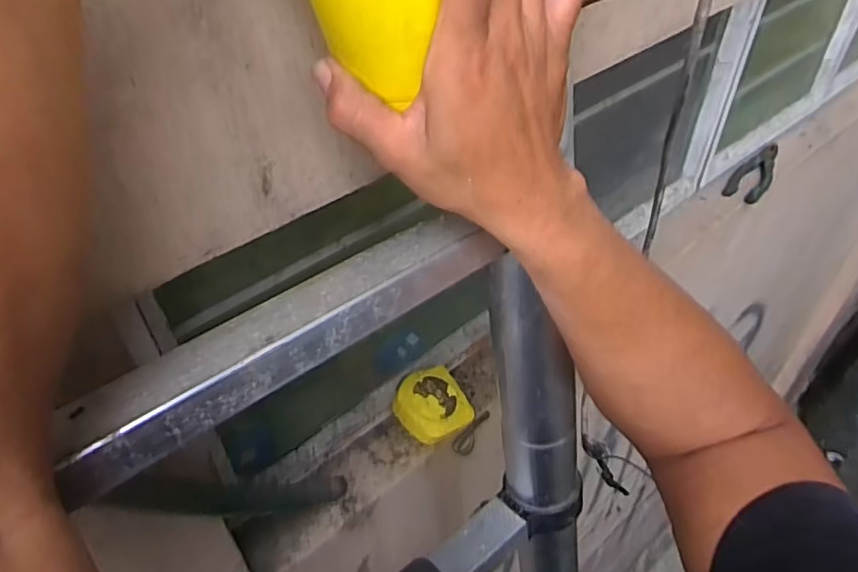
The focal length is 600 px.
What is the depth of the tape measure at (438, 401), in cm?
69.5
